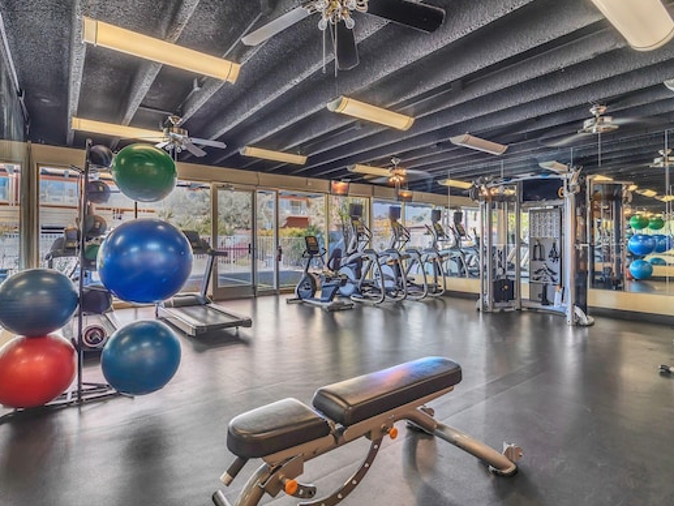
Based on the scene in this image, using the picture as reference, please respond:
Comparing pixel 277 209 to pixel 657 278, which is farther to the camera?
pixel 277 209

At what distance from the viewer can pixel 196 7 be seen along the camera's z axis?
9.27 ft

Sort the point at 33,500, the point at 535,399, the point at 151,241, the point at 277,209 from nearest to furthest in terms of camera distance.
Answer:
the point at 33,500 → the point at 151,241 → the point at 535,399 → the point at 277,209

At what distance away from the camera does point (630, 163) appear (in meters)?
7.34

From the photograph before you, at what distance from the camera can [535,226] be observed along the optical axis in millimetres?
7149

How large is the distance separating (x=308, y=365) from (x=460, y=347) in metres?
1.88

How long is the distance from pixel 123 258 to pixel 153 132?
11.7ft

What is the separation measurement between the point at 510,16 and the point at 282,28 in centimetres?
208

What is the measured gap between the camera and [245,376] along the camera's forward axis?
3.49 metres

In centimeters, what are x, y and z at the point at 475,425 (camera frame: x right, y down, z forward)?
(92, 116, 260)

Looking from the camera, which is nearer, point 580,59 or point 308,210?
point 580,59

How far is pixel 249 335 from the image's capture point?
5.00m

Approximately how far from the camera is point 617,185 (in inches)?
260

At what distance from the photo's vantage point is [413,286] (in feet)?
29.8

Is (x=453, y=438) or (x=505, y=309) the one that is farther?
(x=505, y=309)

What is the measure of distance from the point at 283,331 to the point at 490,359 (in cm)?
263

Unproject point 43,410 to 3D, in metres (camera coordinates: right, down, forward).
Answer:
(-2.18, 1.16, 2.70)

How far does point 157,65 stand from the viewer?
3.60 metres

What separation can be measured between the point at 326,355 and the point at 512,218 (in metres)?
5.02

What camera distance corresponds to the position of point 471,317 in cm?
625

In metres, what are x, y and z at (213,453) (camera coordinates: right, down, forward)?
(-0.74, 1.19, 2.23)

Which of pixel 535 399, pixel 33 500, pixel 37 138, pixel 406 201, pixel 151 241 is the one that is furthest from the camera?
pixel 406 201

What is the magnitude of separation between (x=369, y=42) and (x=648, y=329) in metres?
5.42
